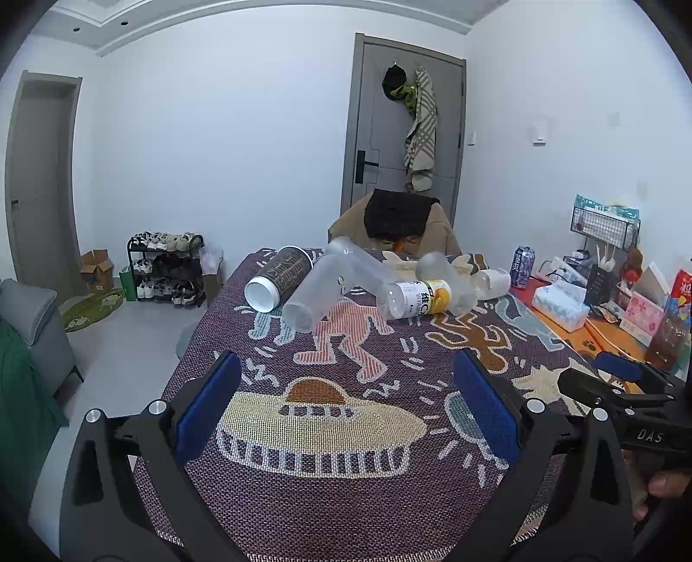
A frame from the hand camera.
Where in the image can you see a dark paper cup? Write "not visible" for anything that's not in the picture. (279,279)
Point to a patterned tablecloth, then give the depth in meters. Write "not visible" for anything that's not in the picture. (346,432), 0.24 metres
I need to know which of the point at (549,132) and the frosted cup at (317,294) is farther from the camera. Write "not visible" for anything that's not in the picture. point at (549,132)
